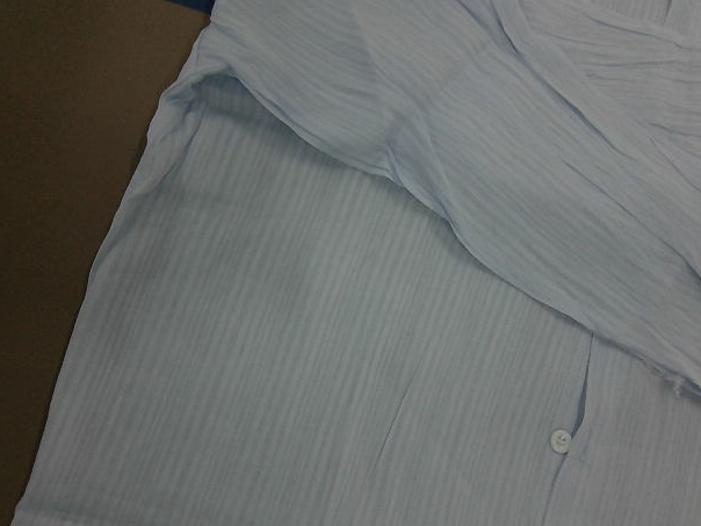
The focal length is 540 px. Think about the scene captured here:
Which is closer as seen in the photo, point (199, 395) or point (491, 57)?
point (199, 395)

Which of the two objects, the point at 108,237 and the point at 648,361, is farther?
the point at 648,361

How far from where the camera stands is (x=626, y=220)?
31.2 cm

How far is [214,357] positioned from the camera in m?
0.271

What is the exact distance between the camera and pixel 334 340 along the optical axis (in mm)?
282

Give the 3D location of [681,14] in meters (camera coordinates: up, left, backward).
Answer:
(0.158, -0.210, -0.343)

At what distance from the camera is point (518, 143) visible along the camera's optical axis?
30.6 cm

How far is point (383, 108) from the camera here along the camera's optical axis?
0.965ft

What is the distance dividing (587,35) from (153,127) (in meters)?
0.260

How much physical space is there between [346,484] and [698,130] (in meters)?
0.296

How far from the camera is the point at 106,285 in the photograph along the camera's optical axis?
0.265m

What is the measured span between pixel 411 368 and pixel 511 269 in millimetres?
79

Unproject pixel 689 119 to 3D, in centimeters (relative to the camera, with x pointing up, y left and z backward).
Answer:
(8.9, -20.9, -33.2)

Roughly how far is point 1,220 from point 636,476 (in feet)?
1.183

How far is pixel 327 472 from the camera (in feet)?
0.894

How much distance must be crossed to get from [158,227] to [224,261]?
3.7 cm

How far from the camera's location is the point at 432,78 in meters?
0.304

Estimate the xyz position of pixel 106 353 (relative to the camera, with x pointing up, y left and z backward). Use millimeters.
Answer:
(-44, 119, -263)

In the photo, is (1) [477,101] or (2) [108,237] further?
(1) [477,101]

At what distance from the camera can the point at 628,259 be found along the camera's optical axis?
0.310 m

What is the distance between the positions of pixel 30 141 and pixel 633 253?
33.1 centimetres
